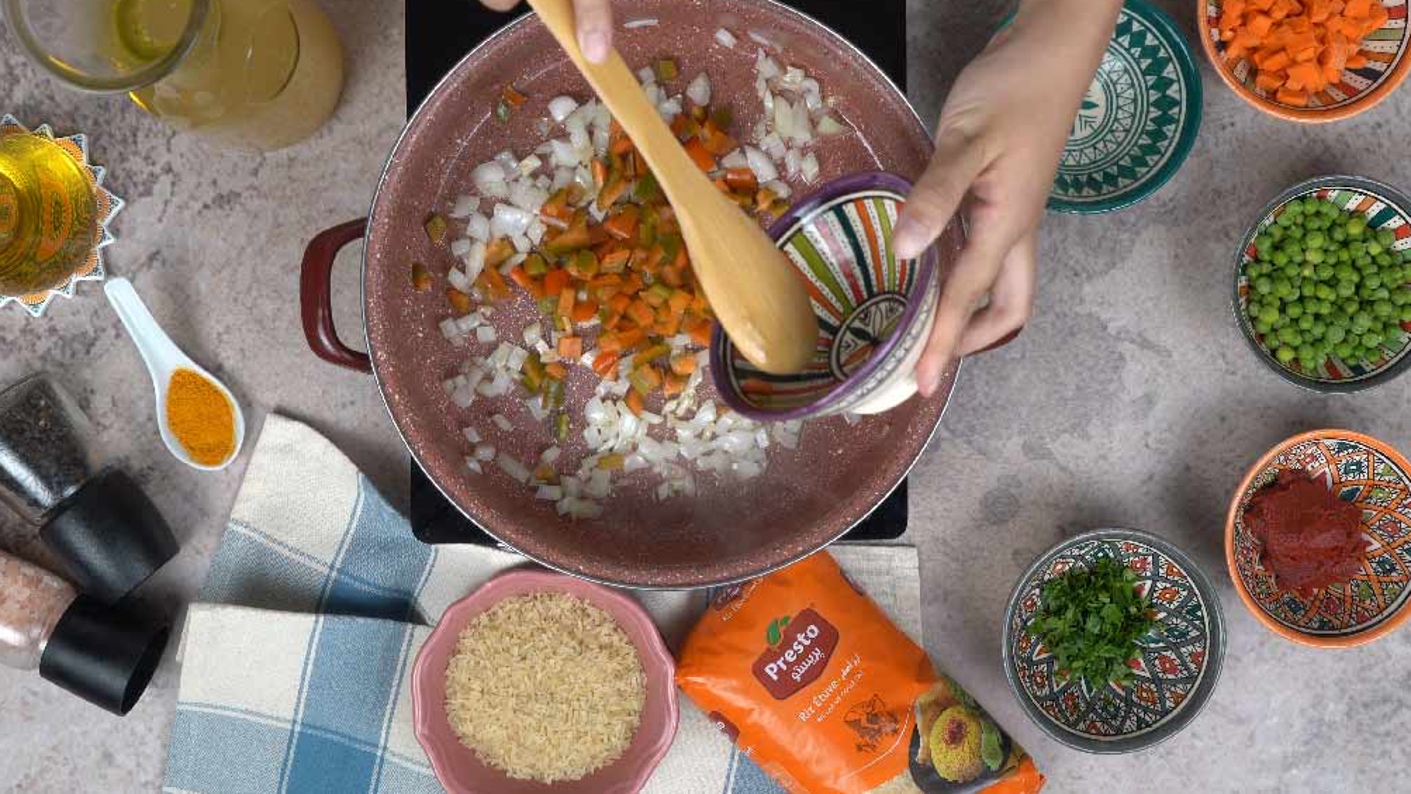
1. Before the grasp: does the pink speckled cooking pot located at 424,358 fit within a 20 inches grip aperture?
Yes.
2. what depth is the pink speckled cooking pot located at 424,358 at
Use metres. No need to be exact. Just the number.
0.72
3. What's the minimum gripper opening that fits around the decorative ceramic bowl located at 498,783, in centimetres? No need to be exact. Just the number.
14
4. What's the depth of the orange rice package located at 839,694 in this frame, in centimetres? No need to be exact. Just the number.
75
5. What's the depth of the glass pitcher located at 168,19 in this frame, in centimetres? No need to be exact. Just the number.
66
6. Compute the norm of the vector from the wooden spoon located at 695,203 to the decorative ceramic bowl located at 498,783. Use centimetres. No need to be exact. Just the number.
37
